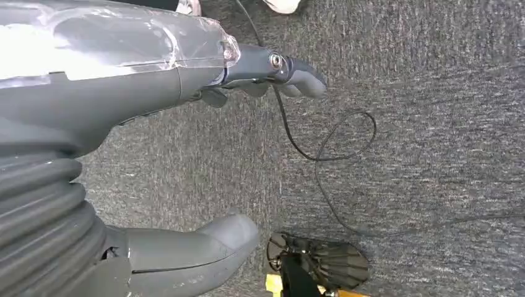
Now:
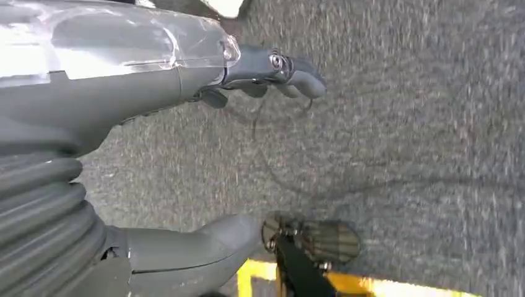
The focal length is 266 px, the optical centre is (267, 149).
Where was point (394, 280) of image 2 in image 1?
out of view
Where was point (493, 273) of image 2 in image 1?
out of view
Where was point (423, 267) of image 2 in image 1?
out of view
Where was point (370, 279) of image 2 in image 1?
out of view
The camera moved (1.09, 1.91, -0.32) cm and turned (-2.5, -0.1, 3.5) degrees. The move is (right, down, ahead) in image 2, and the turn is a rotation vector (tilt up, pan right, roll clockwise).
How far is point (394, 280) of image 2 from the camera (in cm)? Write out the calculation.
Same point in image 1: out of view, so can't triangulate
Depth by eye ≈ 43.4 cm
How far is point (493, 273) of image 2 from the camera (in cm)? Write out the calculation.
Same point in image 1: out of view, so can't triangulate
Depth by eye ≈ 38.0 cm
